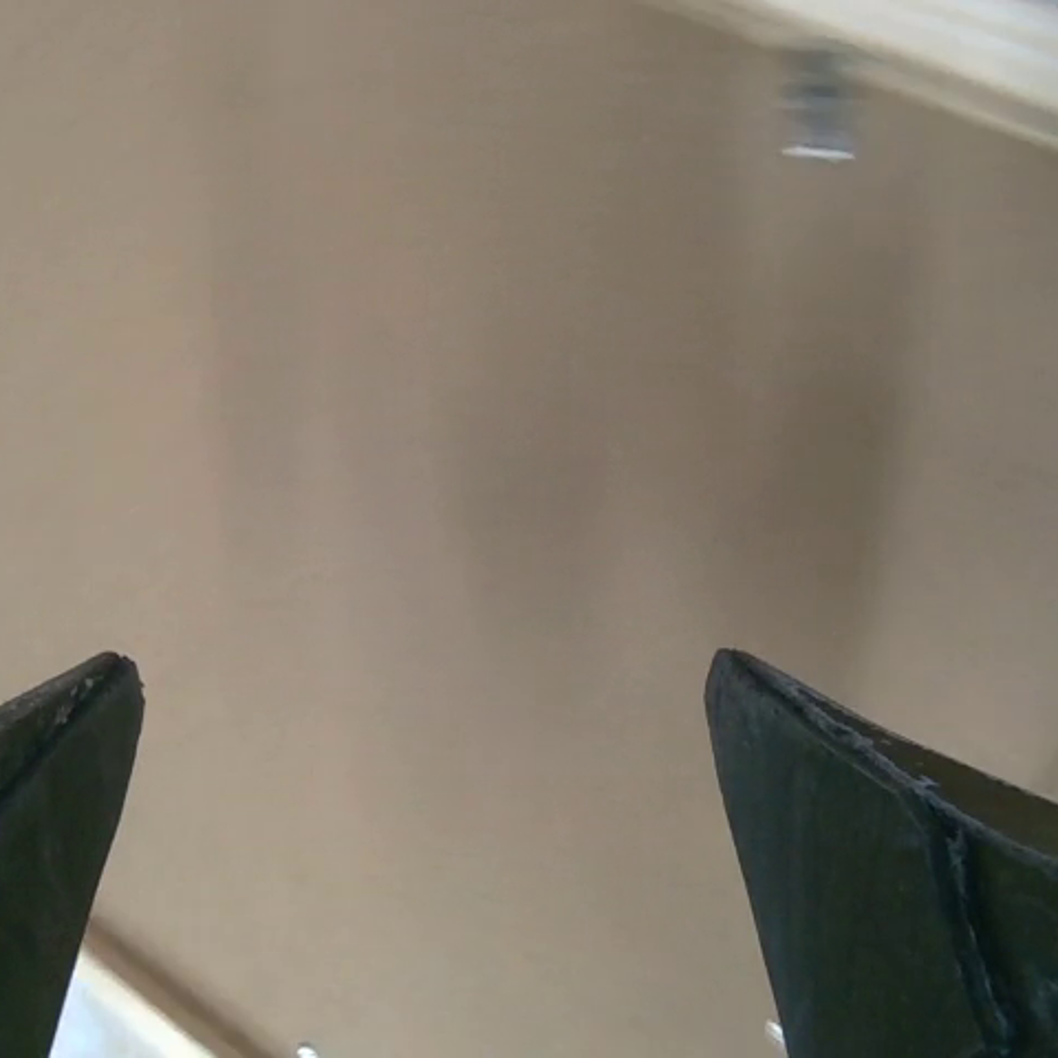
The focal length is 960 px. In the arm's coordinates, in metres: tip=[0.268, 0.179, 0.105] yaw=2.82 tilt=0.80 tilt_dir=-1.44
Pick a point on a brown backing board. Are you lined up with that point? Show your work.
Brown backing board: at (320, 353)
Going straight down, the gripper lands at: (585, 564)
Gap right in the picture ≈ -0.072 m
Gap up in the picture ≈ 0.051 m
Picture right, in the arm's axes = (cos(yaw), sin(yaw)) = (cos(2.82), sin(2.82)) = (-0.949, 0.316)
Picture up, in the arm's axes = (-sin(yaw), cos(yaw)) = (-0.316, -0.949)
Move = gap right * picture right + gap up * picture up = -0.072 * (-0.949, 0.316) + 0.051 * (-0.316, -0.949) = (0.052, -0.071) m
Target = tip + move = (0.268, 0.179) + (0.052, -0.071) = (0.320, 0.108) m
Length of the move = sqrt(0.052^2 + (-0.071)^2) = 0.088 m
Lined up (within 0.02 m)? 0.088 >= 0.02, so no
